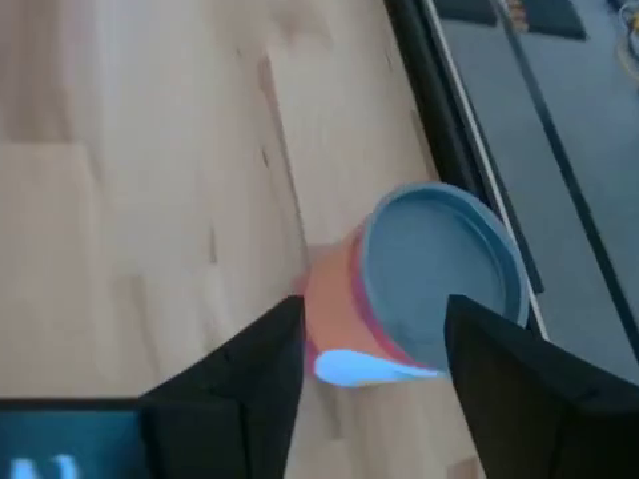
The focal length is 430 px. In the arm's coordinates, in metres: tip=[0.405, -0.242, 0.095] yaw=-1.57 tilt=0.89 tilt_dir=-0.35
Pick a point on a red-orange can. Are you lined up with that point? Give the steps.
Red-orange can: pixel (417, 300)
Spot straight below the gripper: (264, 378)
Gap right in the image ≈ 0.030 m
Gap up in the image ≈ 0.016 m
Image right, in the arm's axes = (cos(yaw), sin(yaw)) = (cos(-1.57), sin(-1.57)) = (0.001, -1.000)
Image up, in the arm's axes = (-sin(yaw), cos(yaw)) = (1.000, 0.001)
Move = gap right × image right + gap up × image up = 0.030 × (0.001, -1.000) + 0.016 × (1.000, 0.001) = (0.016, -0.030) m
Target = tip + move = (0.405, -0.242) + (0.016, -0.030) = (0.421, -0.272) m
Distance to move = √(0.016² + (-0.030)²) = 0.034 m
Lined up (within 0.02 m)? 0.034 ≥ 0.02, so no
